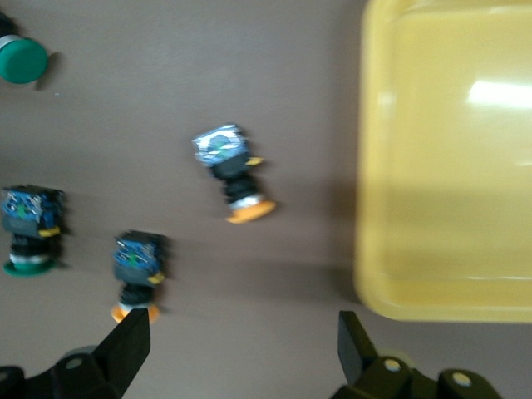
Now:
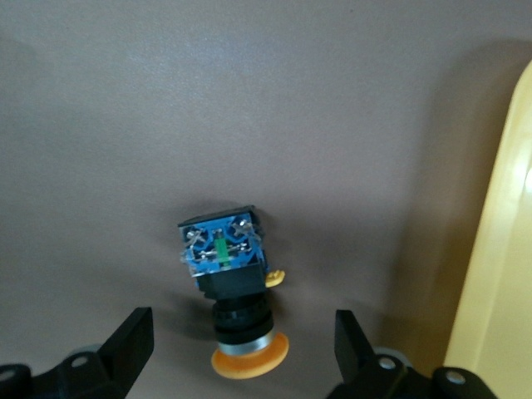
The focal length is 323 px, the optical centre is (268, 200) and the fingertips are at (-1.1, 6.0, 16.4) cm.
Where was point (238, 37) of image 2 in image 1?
[208, 21]
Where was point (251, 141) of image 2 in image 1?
[228, 85]
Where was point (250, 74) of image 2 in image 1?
[219, 43]
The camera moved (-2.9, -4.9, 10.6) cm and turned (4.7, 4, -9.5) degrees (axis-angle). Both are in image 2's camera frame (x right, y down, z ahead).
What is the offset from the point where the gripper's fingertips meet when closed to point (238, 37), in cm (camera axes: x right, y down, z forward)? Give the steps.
In image 1: (208, 21)
Lens distortion: small
With the camera's turn undone = (208, 21) rotated by (-4.7, -4, 9.5) degrees = (215, 43)
Disparity in x = 215 - 238 = -23 px
Pixels from centre = 215 - 268 = -53 px
Depth = (focal length · move right - pixels from centre · move ahead) / disparity = (323 · (-2.9) - (-53) · 10.6) / (-23) = (-936.7 - (-561.8)) / (-23) = -374.9 / (-23) = 16.3 cm
Right of the camera = (x - centre x) · depth / focal length = (238 - 268) · 16.3 / 323 = -1.5 cm
Down from the camera = (y - centre y) · depth / focal length = (37 - 200) · 16.3 / 323 = -8.2 cm
From the fingertips = (right, down, depth) - fingertips = (-1.5, -8.2, 16.3) - (-1.1, 6.0, 16.4) = (-0.4, -14.2, -0.1) cm
Is that point where the fingertips would close? no
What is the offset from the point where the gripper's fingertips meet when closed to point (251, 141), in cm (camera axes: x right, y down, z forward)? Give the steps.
In image 1: (228, 85)
Lens distortion: small
With the camera's turn undone = (228, 85) rotated by (-4.7, -4, 9.5) degrees = (223, 106)
Disparity in y = 106 - 141 = -35 px
Pixels from centre = 106 - 200 = -94 px
Depth = (focal length · move down - pixels from centre · move ahead) / disparity = (323 · (-4.9) - (-94) · 10.6) / (-35) = (-1582.7 - (-996.4)) / (-35) = -586.3 / (-35) = 16.8 cm
Right of the camera = (x - centre x) · depth / focal length = (251 - 268) · 16.8 / 323 = -0.9 cm
Down from the camera = (y - centre y) · depth / focal length = (141 - 200) · 16.8 / 323 = -3.1 cm
From the fingertips = (right, down, depth) - fingertips = (-0.9, -3.1, 16.8) - (-1.1, 6.0, 16.4) = (0.2, -9.1, 0.4) cm
Is that point where the fingertips would close? no
